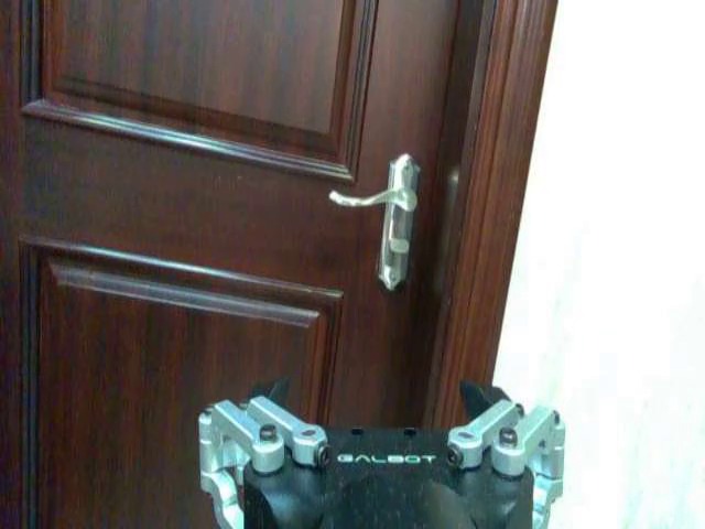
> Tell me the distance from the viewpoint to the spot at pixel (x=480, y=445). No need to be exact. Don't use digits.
Five inches.
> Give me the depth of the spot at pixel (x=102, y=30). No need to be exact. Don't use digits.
Nineteen inches.
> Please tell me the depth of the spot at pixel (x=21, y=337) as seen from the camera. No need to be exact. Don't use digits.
Twenty-one inches.
